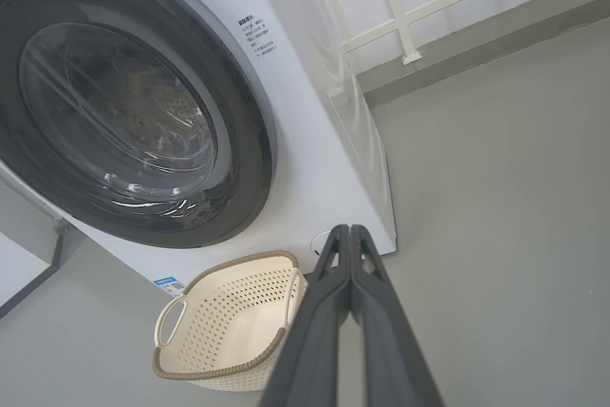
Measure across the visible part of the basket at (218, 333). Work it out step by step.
Real size ≈ 22.8 cm
Edges: (198, 384), (251, 255)
Size in the image = √((251 − 198)² + (384 − 255)²) = 139 px
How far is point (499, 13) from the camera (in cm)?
113.4
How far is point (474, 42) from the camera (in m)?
1.068
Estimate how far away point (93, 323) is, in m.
0.918
